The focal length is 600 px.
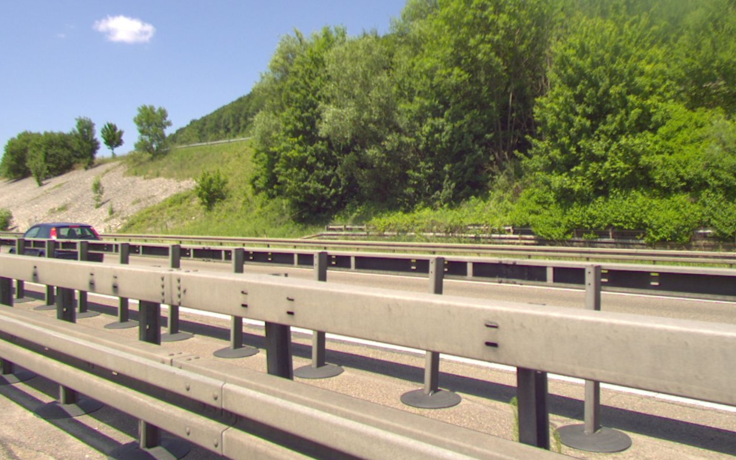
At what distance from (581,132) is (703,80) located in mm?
4705

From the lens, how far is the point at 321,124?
2906 cm

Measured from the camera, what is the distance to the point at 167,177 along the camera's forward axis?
195 feet

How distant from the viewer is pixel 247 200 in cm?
3956

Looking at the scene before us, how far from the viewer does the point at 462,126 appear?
27.3 meters

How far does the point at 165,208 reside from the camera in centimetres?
4968

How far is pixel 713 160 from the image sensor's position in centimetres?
1976

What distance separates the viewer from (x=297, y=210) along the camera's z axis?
3367 cm

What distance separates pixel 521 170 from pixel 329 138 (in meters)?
10.6

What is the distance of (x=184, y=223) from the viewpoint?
4447cm

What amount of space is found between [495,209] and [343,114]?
328 inches

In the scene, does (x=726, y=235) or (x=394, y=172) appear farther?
(x=394, y=172)

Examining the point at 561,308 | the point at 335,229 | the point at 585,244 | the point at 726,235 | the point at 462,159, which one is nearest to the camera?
the point at 561,308

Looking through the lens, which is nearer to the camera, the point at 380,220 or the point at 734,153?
the point at 734,153

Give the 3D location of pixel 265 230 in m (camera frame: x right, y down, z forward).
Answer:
(-6.11, 0.04, 35.80)

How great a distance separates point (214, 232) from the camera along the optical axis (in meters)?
38.8

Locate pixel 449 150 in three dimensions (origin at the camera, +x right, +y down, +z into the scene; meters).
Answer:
(3.75, -3.57, 27.79)

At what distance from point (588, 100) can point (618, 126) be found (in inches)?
57.2

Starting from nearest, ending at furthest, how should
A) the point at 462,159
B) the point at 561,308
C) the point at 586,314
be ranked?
the point at 586,314
the point at 561,308
the point at 462,159

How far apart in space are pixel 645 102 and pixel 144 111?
59808 millimetres

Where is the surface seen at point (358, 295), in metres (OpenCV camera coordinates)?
(-0.19, 1.28, 12.15)

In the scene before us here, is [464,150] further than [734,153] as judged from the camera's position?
Yes

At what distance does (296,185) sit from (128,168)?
45550 millimetres
